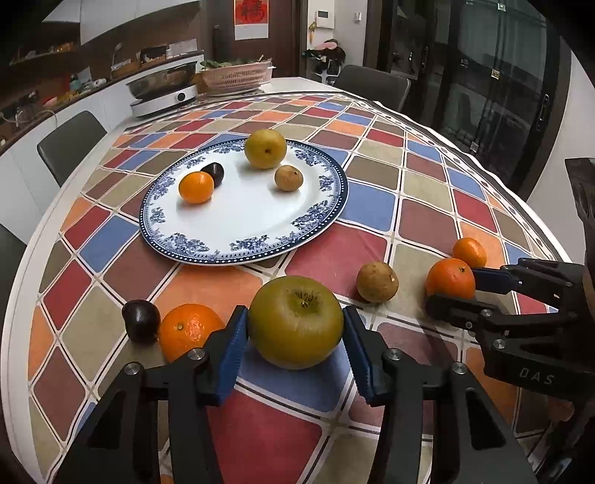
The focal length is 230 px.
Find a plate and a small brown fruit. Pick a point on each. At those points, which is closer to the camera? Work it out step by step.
Plate: pixel (248, 220), depth ≈ 19.5 cm
Small brown fruit: pixel (376, 281), depth ≈ 13.5 cm
Depths: 13.5 < 19.5
Closer: small brown fruit
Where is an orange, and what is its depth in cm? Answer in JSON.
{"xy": [186, 326], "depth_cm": 10.4}
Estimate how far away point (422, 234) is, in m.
0.193
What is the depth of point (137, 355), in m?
0.118
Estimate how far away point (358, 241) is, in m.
0.186
